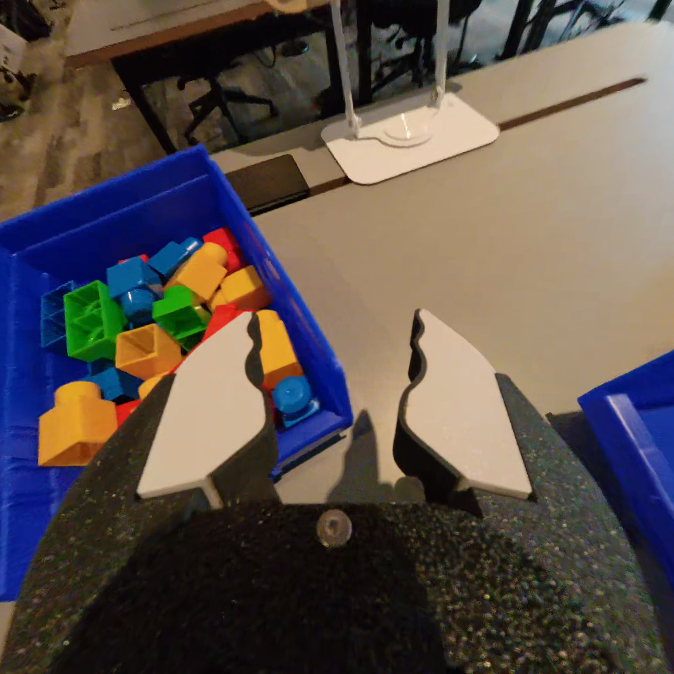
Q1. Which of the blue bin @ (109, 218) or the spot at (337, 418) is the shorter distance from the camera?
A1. spot at (337, 418)

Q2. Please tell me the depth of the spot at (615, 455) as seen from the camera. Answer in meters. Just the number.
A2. 0.182

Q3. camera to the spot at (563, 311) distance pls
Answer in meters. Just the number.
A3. 0.267

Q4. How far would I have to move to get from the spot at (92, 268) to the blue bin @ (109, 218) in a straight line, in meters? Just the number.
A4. 0.063

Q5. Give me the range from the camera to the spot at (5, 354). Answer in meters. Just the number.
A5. 0.208

